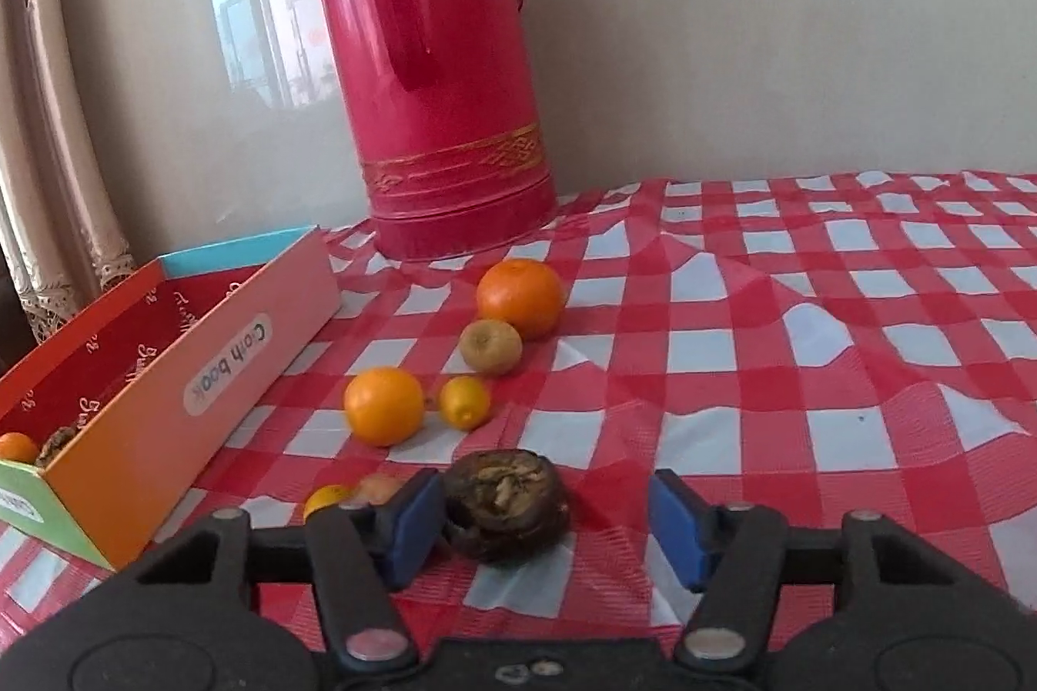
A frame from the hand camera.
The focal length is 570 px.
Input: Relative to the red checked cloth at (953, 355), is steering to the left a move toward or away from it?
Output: Away from
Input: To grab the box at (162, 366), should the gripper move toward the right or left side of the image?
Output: Left
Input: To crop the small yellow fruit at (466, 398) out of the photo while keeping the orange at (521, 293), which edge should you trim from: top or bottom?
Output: Bottom
